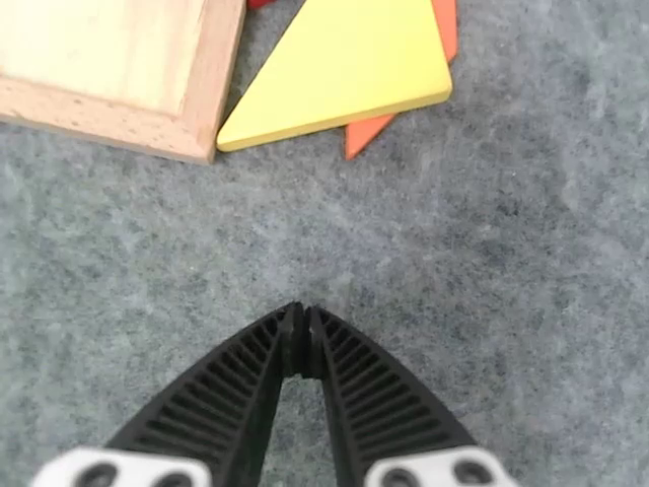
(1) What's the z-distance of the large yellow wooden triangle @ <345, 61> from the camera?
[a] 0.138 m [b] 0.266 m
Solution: a
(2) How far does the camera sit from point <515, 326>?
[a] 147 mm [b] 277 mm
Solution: a
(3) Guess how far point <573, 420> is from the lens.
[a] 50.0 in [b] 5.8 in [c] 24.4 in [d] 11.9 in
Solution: b
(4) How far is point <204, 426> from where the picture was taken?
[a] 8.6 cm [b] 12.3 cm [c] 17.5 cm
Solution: a
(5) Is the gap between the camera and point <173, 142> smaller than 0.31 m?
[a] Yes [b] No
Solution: a
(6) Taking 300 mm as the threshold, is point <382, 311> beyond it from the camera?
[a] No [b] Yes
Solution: a
